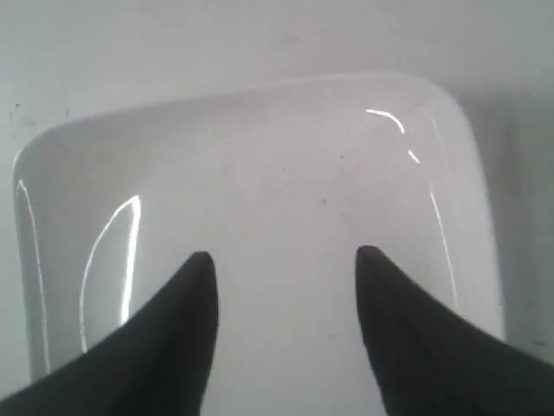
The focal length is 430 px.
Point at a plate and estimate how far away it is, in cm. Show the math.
Pixel: (260, 147)
Opposite edges: (24, 283), (492, 230)
Size in the image = √((492 − 24)² + (283 − 230)²) = 471 px
True size ≈ 26.1 cm
Distance = focal length × true size ÷ size in the image = 430 × 26.1 ÷ 471 = 23.8 cm
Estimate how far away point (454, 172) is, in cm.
20.4
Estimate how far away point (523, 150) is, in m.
0.20
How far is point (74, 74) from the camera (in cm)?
26.3
